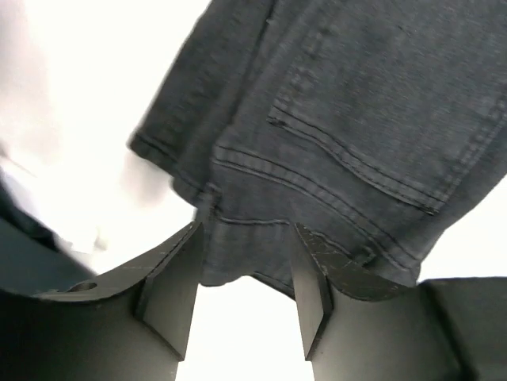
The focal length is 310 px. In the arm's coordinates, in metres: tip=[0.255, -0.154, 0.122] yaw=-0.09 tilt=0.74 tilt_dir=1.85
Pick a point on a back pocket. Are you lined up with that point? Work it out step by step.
Back pocket: at (356, 151)
Going straight down, the gripper lands at: (275, 202)
Error right in the picture ≈ 0.049 m
Error up in the picture ≈ 0.034 m
Picture right, in the arm's axes = (cos(yaw), sin(yaw)) = (cos(-0.09), sin(-0.09)) = (0.996, -0.090)
Picture up, in the arm's axes = (-sin(yaw), cos(yaw)) = (0.090, 0.996)
Move = error right × picture right + error up × picture up = 0.049 × (0.996, -0.090) + 0.034 × (0.090, 0.996) = (0.052, 0.029) m
Goal = tip + move = (0.255, -0.154) + (0.052, 0.029) = (0.307, -0.125) m
Length of the move = √(0.052² + 0.029²) = 0.060 m
Lined up (within 0.02 m)? 0.060 ≥ 0.02, so no
